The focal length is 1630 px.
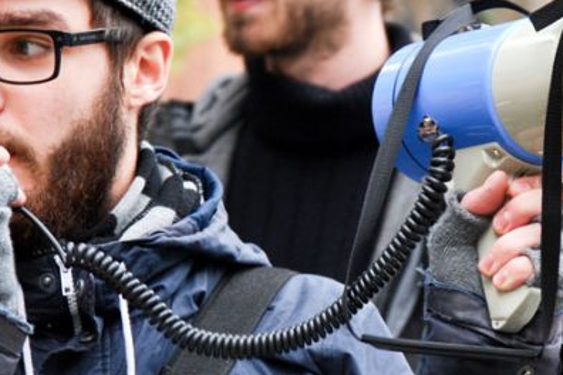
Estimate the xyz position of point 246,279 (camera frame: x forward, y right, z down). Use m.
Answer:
(2.47, -0.05, 0.14)

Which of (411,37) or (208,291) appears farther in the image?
(411,37)

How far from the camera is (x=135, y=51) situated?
2568mm

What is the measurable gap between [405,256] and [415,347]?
15cm

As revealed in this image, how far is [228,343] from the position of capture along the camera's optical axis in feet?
7.28

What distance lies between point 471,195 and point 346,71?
1.70 meters

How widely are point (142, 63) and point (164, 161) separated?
172 millimetres

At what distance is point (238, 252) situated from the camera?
8.15ft

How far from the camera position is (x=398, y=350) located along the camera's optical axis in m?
2.03

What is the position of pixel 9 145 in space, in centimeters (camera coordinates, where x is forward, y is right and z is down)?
(236, -39, -6)

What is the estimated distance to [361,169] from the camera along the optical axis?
11.9ft

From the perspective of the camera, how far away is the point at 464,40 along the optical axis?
2110 millimetres

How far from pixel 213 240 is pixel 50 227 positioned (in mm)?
251

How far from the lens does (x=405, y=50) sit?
2226 mm

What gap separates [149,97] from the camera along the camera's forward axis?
8.63 ft

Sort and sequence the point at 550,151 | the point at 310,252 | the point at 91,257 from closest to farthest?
1. the point at 550,151
2. the point at 91,257
3. the point at 310,252

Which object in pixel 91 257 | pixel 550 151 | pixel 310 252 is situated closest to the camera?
pixel 550 151

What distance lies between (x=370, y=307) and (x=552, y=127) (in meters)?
0.61

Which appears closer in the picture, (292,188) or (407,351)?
(407,351)

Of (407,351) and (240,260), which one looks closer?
(407,351)

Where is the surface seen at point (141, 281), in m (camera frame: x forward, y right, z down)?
(2.37, -0.20, 0.14)

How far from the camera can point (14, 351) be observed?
6.94ft

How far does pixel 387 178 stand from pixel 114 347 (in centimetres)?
53
